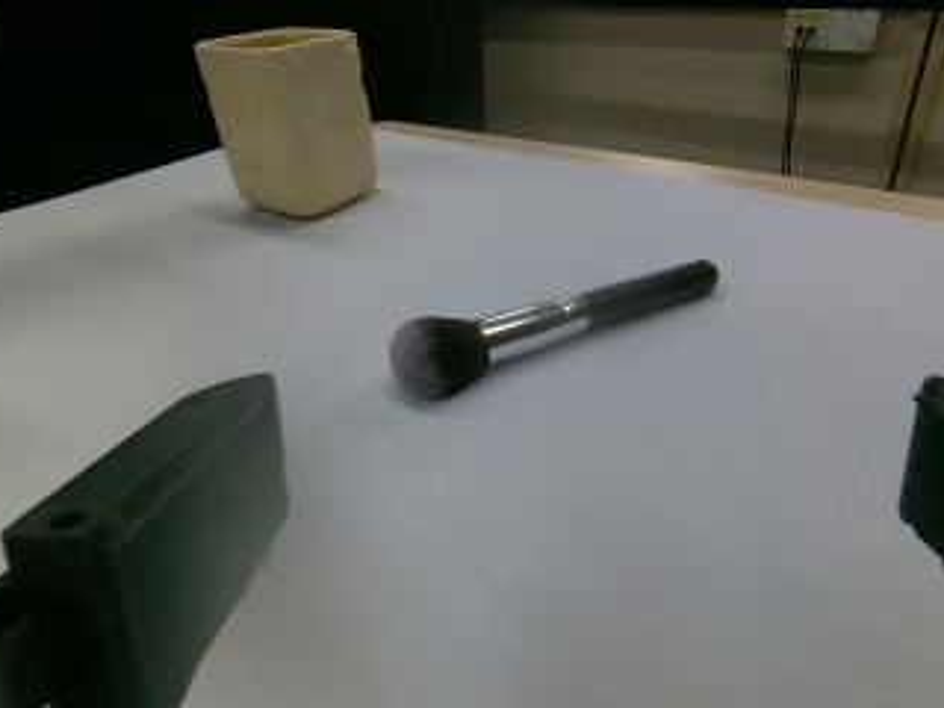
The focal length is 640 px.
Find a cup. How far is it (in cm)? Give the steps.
Position in the image: (287, 98)
Opposite edges: (218, 135), (367, 110)
Size in pixels = √((367 − 218)² + (135 − 110)²) = 151 px
Real size ≈ 9.8 cm
Depth = focal length × real size ÷ size in pixels = 640 × 9.8 ÷ 151 = 41.5 cm
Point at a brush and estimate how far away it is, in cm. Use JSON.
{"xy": [443, 346], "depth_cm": 25.7}
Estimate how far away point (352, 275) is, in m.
0.36
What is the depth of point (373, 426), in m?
0.25
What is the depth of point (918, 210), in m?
0.44
